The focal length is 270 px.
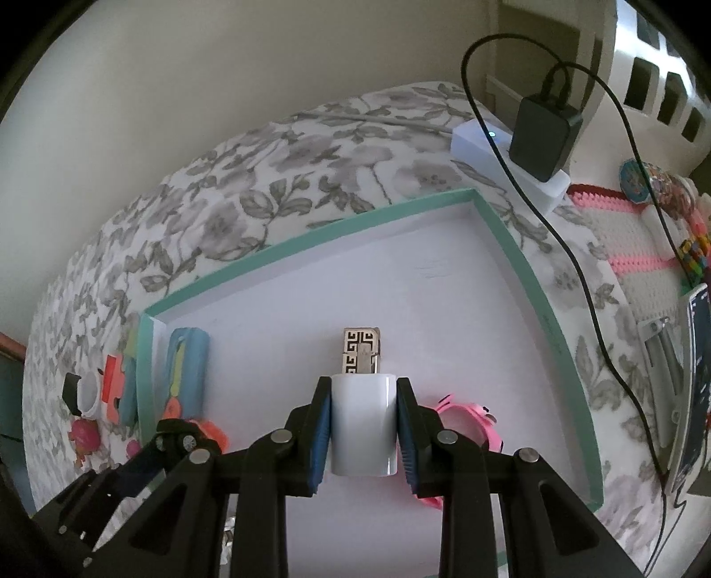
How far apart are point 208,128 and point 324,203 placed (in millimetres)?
312

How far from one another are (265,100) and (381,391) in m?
0.44

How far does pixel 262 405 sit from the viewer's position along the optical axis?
165 millimetres

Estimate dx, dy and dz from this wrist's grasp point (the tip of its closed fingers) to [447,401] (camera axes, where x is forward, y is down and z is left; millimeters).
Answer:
(10, 12, -46)

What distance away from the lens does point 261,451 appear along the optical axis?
0.07m

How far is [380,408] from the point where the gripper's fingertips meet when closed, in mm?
33

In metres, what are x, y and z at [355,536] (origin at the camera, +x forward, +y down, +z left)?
(0.125, 0.136, 0.003)

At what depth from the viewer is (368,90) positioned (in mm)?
327

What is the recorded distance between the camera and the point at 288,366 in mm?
172

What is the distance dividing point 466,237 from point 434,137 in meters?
0.14

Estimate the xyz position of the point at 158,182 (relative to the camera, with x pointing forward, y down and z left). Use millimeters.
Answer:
(326, -219, 339)

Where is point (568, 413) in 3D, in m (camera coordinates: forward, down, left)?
(0.123, 0.061, -0.127)

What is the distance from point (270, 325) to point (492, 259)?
0.16m

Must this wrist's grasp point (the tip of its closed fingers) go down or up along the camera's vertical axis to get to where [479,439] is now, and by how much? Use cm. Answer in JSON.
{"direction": "down", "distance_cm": 3.7}

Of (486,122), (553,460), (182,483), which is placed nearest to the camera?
(182,483)

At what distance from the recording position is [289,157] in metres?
0.26

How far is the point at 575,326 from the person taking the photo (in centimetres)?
14.8

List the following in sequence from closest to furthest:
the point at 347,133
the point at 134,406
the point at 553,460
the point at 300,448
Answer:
1. the point at 300,448
2. the point at 553,460
3. the point at 134,406
4. the point at 347,133

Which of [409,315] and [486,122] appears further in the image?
[486,122]

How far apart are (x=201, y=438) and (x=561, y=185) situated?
12.40 inches

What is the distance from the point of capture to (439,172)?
0.22 meters

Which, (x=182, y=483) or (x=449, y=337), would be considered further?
(x=449, y=337)

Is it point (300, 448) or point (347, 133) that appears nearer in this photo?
point (300, 448)

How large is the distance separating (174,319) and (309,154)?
0.21 m

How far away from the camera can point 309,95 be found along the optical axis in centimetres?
32.0

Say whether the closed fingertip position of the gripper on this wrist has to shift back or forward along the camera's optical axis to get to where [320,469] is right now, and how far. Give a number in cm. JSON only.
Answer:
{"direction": "back", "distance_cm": 5.5}

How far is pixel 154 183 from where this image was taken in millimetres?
331
